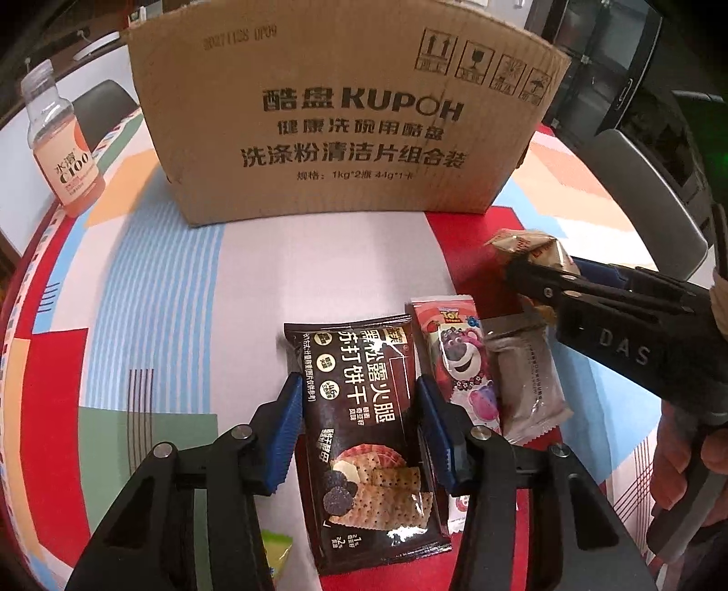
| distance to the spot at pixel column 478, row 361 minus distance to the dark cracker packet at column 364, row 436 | 2.5 centimetres |
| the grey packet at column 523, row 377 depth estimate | 11.9 centimetres |
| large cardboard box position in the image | column 336, row 118 |
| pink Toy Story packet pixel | column 460, row 358 |
